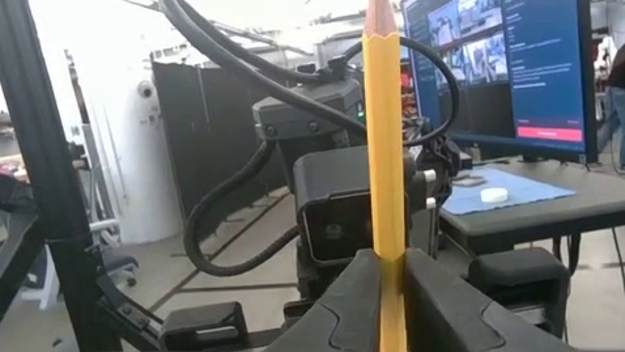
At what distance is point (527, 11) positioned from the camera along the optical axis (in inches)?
29.69

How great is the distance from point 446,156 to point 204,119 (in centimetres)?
409.9

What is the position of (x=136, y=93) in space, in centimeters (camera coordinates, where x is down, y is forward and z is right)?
(-76.8, 415.1, -163.6)

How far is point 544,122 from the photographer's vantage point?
0.756 meters

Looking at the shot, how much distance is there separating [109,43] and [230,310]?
4500 millimetres

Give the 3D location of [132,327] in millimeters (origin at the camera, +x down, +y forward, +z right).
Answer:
(168, 480, -198)

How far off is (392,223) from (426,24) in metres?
1.249

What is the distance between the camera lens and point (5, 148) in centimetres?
497.0

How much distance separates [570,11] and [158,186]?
409.5 centimetres

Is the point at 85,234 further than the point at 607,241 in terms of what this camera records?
No

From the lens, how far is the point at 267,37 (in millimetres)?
5073

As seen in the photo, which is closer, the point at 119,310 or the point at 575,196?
the point at 119,310

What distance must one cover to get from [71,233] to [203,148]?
3.982 m

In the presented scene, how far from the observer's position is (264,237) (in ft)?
14.125

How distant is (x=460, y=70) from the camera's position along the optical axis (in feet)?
3.463

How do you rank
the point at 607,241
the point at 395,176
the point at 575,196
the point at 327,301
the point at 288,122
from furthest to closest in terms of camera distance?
the point at 607,241
the point at 575,196
the point at 288,122
the point at 395,176
the point at 327,301

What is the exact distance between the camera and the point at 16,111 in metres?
0.442

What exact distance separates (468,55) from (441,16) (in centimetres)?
18.3

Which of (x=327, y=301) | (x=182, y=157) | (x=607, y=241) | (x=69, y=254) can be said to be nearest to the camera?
(x=327, y=301)

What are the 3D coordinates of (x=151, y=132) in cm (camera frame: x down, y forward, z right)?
(-40.6, 419.0, -152.3)

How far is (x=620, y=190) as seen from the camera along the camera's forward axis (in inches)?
35.03

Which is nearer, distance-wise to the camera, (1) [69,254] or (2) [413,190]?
(2) [413,190]

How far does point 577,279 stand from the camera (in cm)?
254.3
